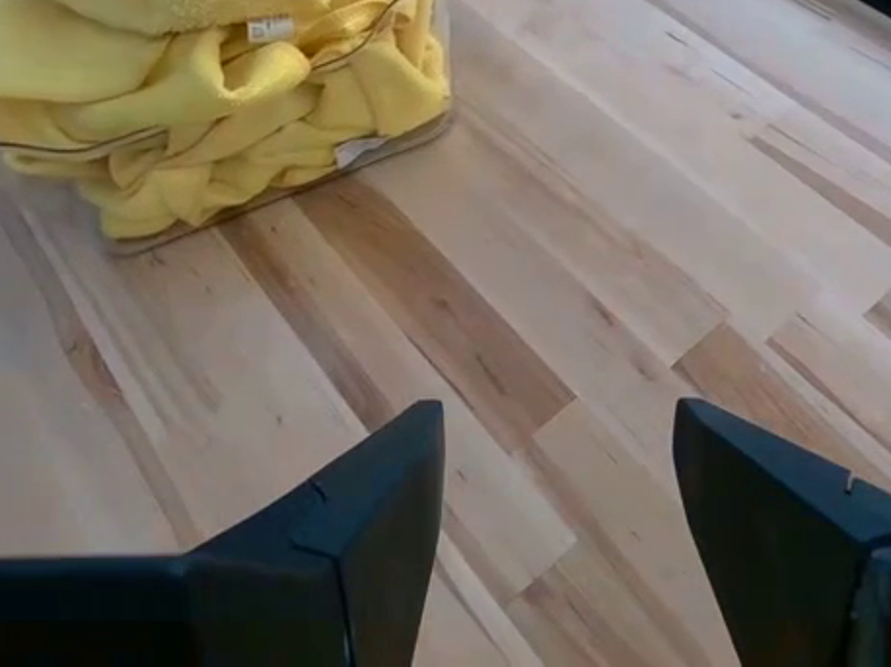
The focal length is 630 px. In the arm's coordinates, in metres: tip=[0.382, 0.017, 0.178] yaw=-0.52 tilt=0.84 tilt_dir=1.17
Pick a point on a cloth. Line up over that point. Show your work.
Cloth: at (209, 115)
Where the gripper would land: (585, 555)
Gap right in the picture ≈ -0.165 m
Gap up in the picture ≈ 0.185 m
Picture right, in the arm's axes = (cos(yaw), sin(yaw)) = (cos(-0.52), sin(-0.52)) = (0.868, -0.497)
Picture up, in the arm's axes = (-sin(yaw), cos(yaw)) = (0.497, 0.868)
Move = gap right × picture right + gap up × picture up = -0.165 × (0.868, -0.497) + 0.185 × (0.497, 0.868) = (-0.051, 0.243) m
Target = tip + move = (0.382, 0.017) + (-0.051, 0.243) = (0.331, 0.260) m
Length of the move = √((-0.051)² + 0.243²) = 0.248 m
Lined up before the move (within 0.02 m)? 0.248 ≥ 0.02, so no
